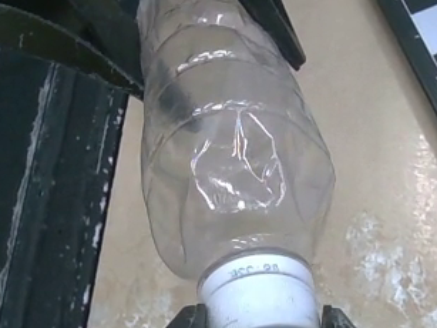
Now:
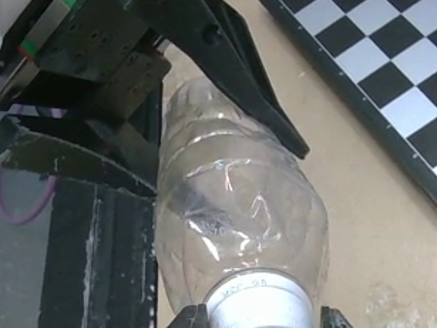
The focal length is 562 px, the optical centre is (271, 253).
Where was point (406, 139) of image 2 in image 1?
[433, 56]
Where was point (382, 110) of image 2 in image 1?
[413, 16]
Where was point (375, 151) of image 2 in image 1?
[392, 62]
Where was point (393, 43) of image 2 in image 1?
out of view
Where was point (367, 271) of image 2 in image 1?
[357, 194]
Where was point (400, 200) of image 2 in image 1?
[409, 123]
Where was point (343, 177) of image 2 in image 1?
[352, 83]
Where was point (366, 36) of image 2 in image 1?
out of view
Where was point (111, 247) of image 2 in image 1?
[69, 102]
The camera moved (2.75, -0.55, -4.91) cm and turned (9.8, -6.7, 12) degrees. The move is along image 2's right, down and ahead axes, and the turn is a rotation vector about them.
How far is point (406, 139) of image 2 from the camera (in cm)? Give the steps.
Match in image 1: (433, 56)
Lens distortion: small
Corrected for the turn = (433, 56) rotated by (-9.8, 6.7, -12) degrees = (462, 118)
Parallax in x = 462 - 406 = 56 px
Pixels from centre = 462 - 271 = 191 px
Depth = (focal length * move right - pixels from centre * move ahead) / parallax = (562 * 2.75 - 191 * (-4.91)) / 56 = (1545.5 - (-937.81)) / 56 = 2483.31 / 56 = 44.3 cm
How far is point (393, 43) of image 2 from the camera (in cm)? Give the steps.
Match in image 1: out of view, so can't triangulate
Depth by eye: about 47.7 cm
